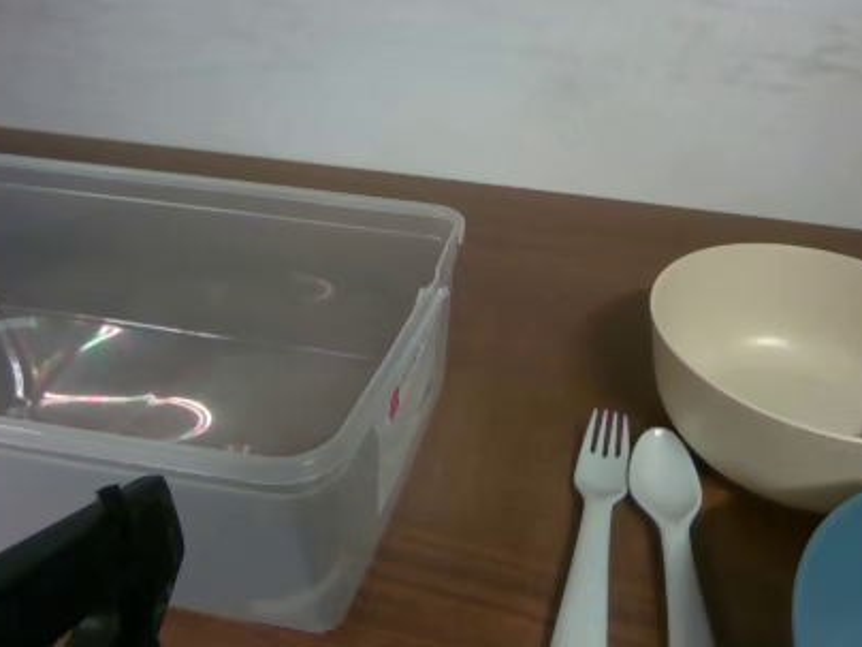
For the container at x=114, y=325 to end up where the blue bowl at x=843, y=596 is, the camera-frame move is 350 mm to the right, 71 mm down and 190 mm back.
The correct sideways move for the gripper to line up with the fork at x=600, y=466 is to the right.
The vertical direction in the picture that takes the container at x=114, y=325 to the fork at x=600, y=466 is down.
